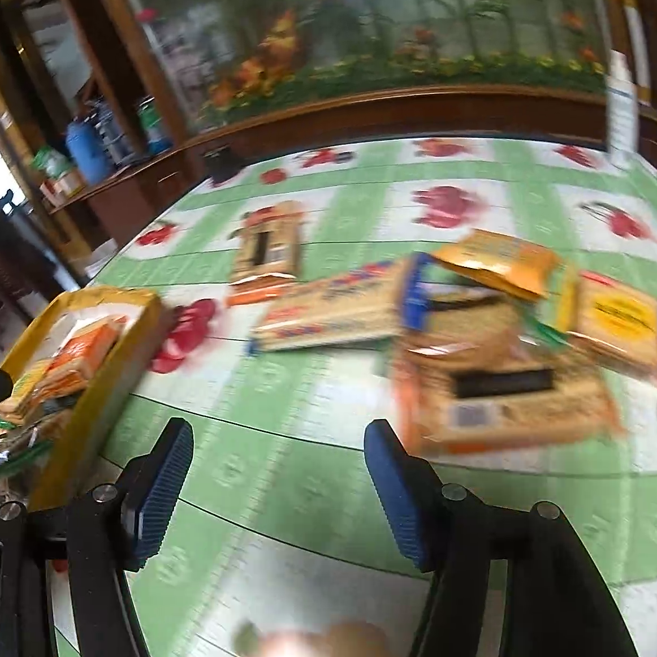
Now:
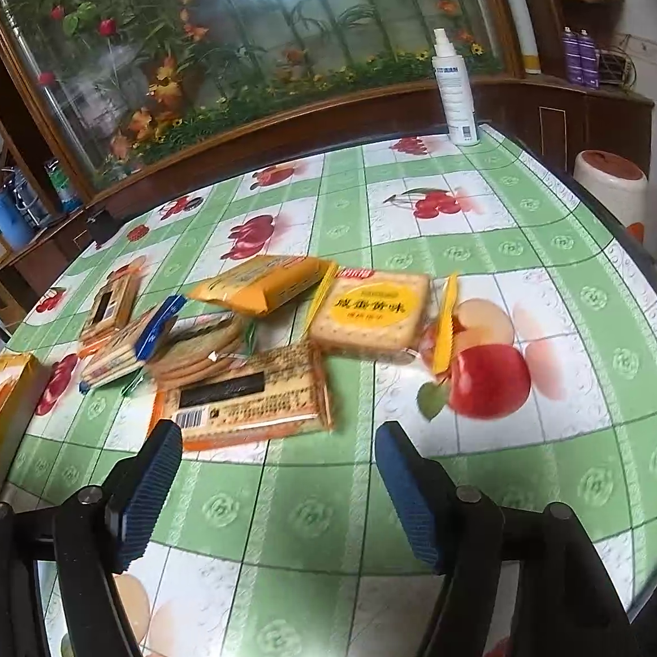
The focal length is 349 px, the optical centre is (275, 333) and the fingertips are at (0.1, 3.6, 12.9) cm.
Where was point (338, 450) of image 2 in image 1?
[608, 462]
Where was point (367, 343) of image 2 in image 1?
[627, 354]
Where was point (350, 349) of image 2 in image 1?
[610, 357]
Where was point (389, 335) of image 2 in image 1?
[641, 349]
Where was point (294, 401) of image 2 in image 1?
[591, 407]
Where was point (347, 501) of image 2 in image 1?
[618, 516]
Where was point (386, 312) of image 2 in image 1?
[636, 326]
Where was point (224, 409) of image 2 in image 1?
[514, 406]
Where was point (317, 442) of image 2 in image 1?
[589, 452]
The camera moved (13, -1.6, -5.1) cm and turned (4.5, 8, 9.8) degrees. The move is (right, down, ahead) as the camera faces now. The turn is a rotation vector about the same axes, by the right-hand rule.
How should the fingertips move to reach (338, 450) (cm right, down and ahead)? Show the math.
Same point in image 1: (608, 462)
Lens distortion: too large to triangulate
Depth ≈ 17.7 cm
Right of the camera ≈ 3.4 cm
Down from the camera ≈ 6.3 cm
Offset = (right, down, depth) − fingertips = (3.4, 6.3, 17.7) − (0.1, 3.6, 12.9) = (3.3, 2.7, 4.8) cm
Between the fingers? no
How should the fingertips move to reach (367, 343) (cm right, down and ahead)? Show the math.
Same point in image 1: (627, 354)
Lens distortion: too large to triangulate
Depth ≈ 19.9 cm
Right of the camera ≈ 5.4 cm
Down from the camera ≈ 0.6 cm
Offset = (right, down, depth) − fingertips = (5.4, 0.6, 19.9) − (0.1, 3.6, 12.9) = (5.3, -3.0, 7.0) cm
Between the fingers? no
